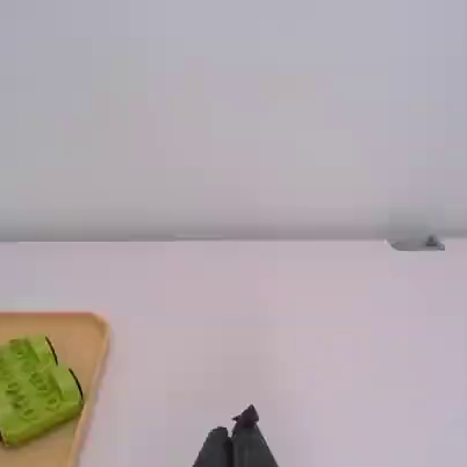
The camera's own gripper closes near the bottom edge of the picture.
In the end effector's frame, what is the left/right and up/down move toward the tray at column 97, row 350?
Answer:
It's 11.7 cm left and 15.2 cm down.
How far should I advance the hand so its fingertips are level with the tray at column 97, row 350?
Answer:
About 25.7 cm.
